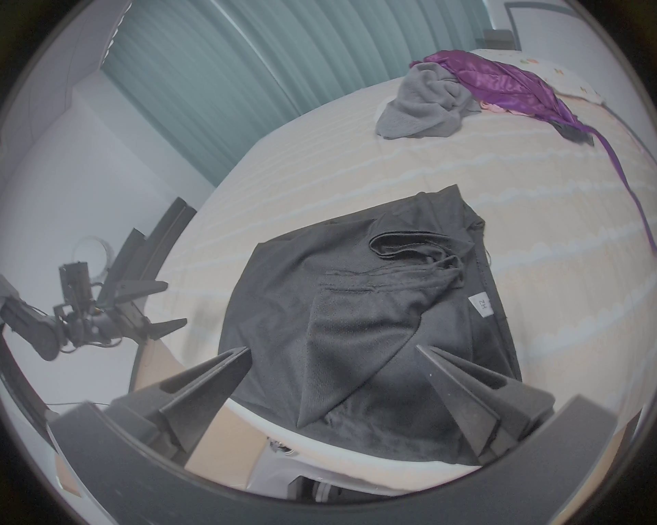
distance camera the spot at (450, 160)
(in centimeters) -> It's 19.9 cm away.
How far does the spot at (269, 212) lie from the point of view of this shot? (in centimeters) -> About 35.4 cm from the camera.
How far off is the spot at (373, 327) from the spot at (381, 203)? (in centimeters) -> Roughly 15.6 cm in a straight line.
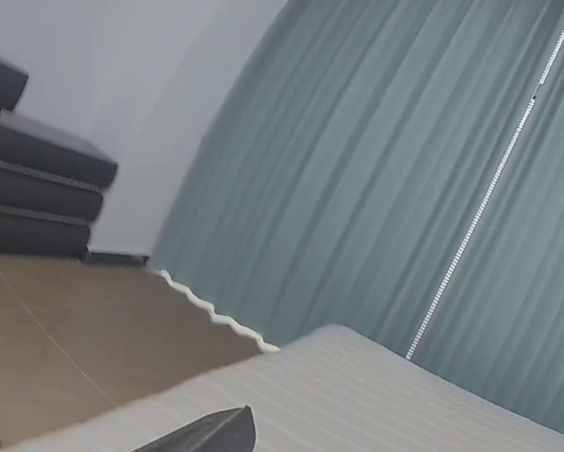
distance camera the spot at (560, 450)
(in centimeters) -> It's 95.4 cm away.
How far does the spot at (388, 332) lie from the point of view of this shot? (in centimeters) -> About 178.8 cm from the camera.
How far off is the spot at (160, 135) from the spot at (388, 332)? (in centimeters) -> Roughly 160.2 cm in a straight line.
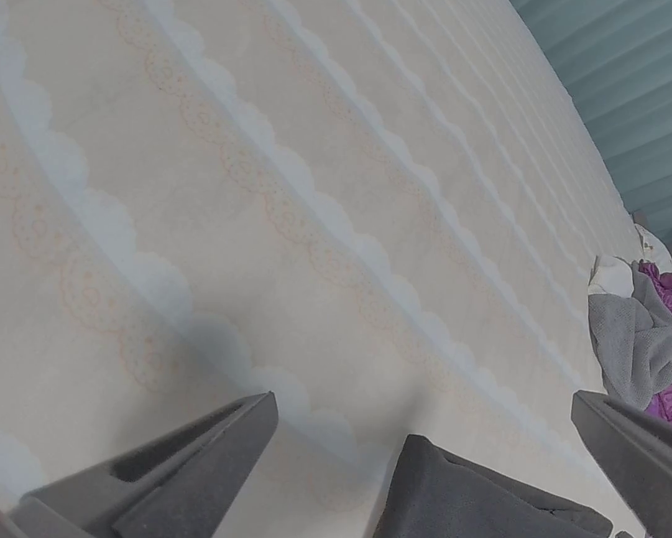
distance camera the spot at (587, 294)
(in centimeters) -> It's 33.3 cm away.
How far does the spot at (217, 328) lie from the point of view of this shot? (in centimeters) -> About 11.8 cm from the camera.
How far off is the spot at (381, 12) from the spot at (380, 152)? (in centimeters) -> Roughly 16.1 cm in a straight line.
